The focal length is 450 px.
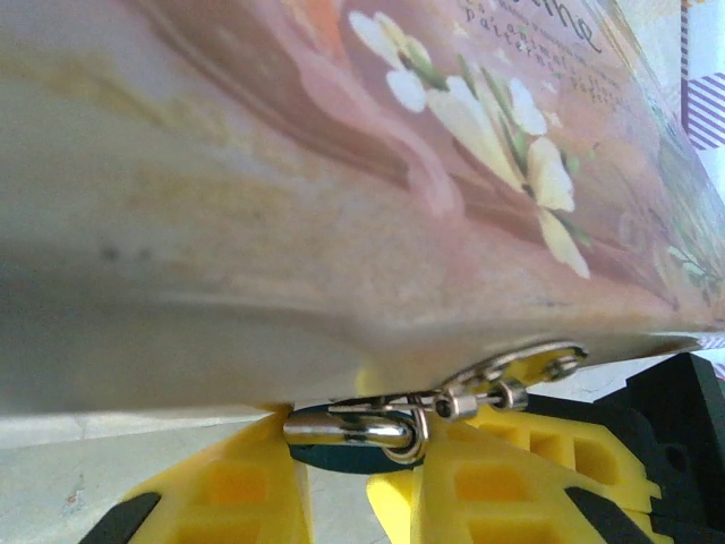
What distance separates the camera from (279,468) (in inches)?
2.72

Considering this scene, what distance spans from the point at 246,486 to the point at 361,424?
0.83 inches

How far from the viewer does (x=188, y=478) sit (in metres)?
0.067

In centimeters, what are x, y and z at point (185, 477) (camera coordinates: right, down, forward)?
(-2.6, 3.1, 6.7)

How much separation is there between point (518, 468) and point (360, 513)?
0.573 feet

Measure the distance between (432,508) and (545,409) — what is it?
0.065 metres

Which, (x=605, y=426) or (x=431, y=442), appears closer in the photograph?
(x=431, y=442)

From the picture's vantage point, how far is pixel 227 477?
71 mm

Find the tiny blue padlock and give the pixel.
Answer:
[341,457]

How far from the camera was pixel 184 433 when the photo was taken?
0.543 ft

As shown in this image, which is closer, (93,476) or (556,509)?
(556,509)

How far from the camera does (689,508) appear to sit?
0.107 meters

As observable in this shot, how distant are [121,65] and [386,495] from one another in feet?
0.349

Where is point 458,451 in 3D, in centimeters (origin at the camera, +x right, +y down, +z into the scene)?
(1.7, 3.0, 7.4)

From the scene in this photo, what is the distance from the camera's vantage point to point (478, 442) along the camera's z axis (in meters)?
0.077

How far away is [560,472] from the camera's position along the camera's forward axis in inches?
2.64

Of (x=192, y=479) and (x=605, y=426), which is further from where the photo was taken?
(x=605, y=426)

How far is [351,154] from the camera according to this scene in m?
0.047
